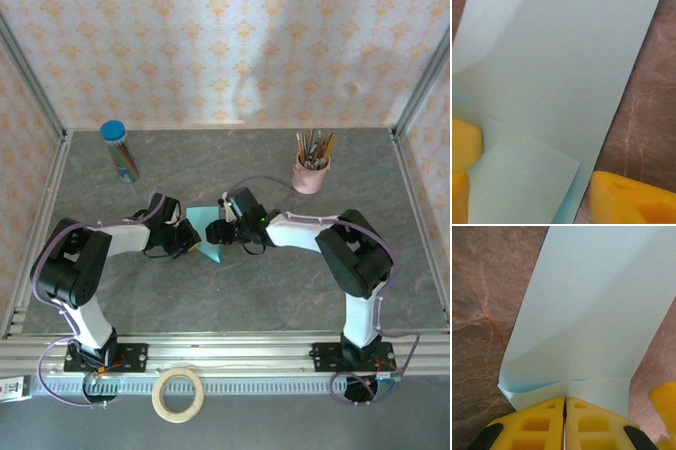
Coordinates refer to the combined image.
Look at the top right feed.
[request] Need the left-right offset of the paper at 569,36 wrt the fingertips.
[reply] It comes to 1.7cm right.
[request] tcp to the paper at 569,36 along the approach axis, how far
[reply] 4.9cm more.
